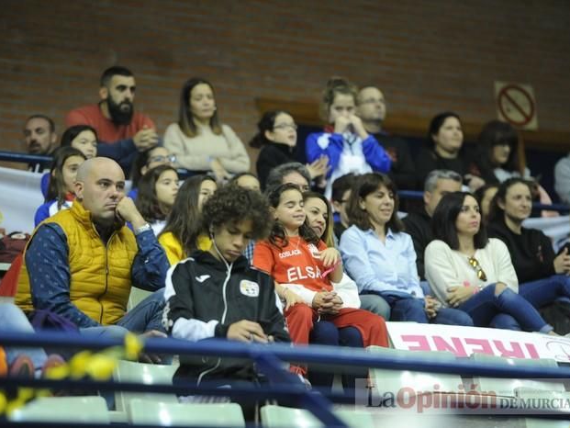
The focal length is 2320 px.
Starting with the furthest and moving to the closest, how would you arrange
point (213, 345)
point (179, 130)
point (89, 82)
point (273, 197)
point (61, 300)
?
1. point (89, 82)
2. point (179, 130)
3. point (273, 197)
4. point (61, 300)
5. point (213, 345)

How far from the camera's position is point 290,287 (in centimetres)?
1138

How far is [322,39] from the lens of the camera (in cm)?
2069

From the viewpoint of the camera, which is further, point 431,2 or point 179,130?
point 431,2

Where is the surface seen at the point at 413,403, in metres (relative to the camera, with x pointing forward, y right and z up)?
(9.88, 0.55, -0.81)

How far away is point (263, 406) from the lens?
8.95 meters

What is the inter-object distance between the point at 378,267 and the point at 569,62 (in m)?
9.86

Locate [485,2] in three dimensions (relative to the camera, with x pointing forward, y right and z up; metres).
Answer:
(22.07, 1.91, 2.02)

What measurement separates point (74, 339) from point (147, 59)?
40.6 ft

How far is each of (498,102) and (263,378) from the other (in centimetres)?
1304

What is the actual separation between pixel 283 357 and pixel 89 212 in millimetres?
3322

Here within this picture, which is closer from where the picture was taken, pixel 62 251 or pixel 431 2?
pixel 62 251

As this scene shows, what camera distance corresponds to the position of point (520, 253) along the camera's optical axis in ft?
49.3

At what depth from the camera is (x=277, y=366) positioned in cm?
737

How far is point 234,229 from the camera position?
950cm

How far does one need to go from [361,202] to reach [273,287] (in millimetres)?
3996

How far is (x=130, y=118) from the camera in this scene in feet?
52.7

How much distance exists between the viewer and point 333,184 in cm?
1473

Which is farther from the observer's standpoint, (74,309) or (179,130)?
(179,130)

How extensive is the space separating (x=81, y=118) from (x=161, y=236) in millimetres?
3518

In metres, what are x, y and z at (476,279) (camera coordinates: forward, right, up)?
(13.79, 1.14, -0.39)

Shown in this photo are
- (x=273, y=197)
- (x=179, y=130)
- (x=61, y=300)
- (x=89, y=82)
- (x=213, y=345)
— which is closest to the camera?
(x=213, y=345)

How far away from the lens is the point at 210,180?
1270 centimetres
